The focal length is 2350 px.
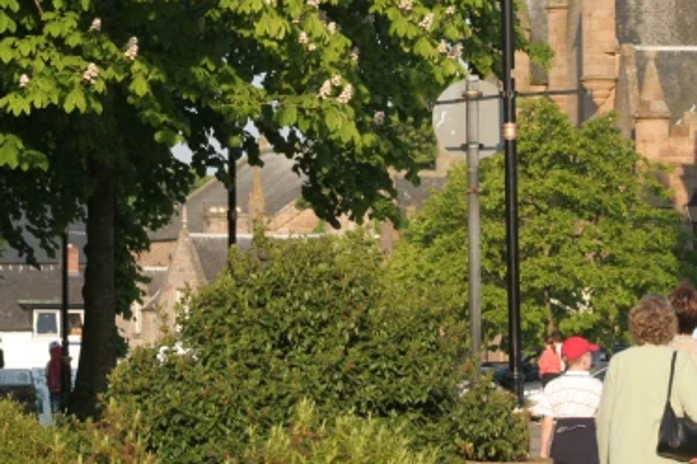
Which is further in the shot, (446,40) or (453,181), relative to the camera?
(453,181)

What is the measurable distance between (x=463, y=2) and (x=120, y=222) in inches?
412

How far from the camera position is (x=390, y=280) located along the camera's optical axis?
13.5 metres

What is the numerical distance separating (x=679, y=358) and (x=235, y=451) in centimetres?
235

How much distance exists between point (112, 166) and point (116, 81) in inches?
172

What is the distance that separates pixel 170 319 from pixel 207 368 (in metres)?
1.28

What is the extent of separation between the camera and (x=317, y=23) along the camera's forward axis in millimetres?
21076

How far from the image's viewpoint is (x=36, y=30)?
19561 millimetres

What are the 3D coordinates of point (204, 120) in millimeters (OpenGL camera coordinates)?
(-1652, 1279, -26846)

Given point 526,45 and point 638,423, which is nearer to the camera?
point 638,423

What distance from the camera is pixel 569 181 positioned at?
70.3 meters

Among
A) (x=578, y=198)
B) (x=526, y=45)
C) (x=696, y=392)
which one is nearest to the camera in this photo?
(x=696, y=392)

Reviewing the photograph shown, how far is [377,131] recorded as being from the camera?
86.6 ft

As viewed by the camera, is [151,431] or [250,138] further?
[250,138]

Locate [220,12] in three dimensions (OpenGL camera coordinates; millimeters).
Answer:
(-1137, 1958, -20859)

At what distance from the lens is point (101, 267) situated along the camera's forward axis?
87.9ft

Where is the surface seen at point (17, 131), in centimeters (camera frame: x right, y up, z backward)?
(-312, 95, -2220)

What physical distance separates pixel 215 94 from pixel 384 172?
6.60 meters

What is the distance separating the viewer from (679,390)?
1207cm

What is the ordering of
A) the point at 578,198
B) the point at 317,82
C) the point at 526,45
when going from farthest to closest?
the point at 578,198
the point at 526,45
the point at 317,82

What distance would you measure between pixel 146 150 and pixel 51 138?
130 inches

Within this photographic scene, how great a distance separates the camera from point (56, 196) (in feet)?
85.6

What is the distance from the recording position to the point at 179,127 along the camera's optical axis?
21.5 metres
